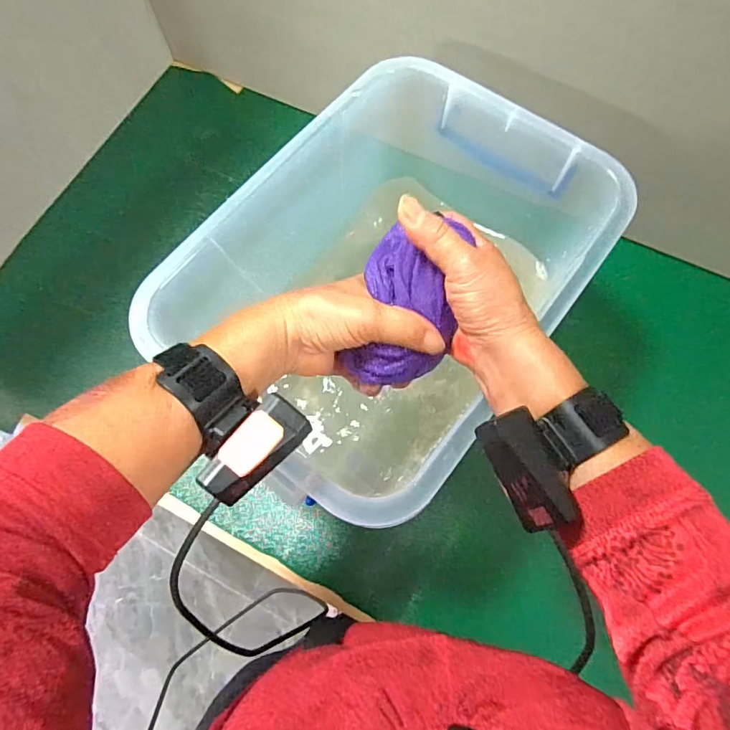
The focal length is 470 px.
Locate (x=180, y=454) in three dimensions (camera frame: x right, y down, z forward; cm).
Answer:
(-10.5, 5.1, 26.9)

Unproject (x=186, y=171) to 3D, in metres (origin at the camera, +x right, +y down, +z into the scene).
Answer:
(-0.266, -0.290, 0.703)

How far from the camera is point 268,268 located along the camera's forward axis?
0.490 meters

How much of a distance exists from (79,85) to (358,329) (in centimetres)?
63.8

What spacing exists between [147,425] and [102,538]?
0.192ft

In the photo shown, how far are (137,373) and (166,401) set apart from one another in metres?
0.025

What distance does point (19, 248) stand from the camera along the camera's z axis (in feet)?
2.151

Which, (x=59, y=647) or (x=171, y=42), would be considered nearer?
(x=59, y=647)

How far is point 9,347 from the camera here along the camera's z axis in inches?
24.79

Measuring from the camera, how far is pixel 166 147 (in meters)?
0.714

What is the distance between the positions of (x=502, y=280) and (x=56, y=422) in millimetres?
264

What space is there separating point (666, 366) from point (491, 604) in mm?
468

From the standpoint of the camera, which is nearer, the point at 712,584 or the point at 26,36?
the point at 712,584

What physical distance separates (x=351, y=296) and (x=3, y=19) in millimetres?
592

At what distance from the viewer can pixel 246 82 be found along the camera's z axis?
72.8 centimetres

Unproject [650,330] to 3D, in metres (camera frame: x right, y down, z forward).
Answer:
(0.444, -0.053, 0.732)

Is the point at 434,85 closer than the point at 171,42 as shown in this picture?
Yes

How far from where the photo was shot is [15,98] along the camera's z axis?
589mm

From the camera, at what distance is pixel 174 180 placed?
698 millimetres

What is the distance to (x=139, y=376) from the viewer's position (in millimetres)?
265

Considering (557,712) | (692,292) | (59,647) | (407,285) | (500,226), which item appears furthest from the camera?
(692,292)

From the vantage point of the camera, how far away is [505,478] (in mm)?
273

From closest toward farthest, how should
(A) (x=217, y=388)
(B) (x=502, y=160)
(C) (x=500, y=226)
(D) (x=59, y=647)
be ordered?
(D) (x=59, y=647) → (A) (x=217, y=388) → (B) (x=502, y=160) → (C) (x=500, y=226)
